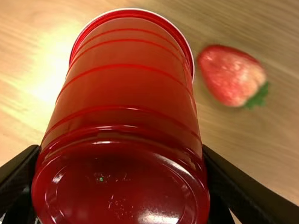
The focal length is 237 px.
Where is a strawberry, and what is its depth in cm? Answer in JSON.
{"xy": [231, 75], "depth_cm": 24.4}
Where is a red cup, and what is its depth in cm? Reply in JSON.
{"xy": [126, 128], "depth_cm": 7.1}
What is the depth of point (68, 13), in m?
0.279
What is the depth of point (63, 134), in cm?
7.6
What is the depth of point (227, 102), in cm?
25.8
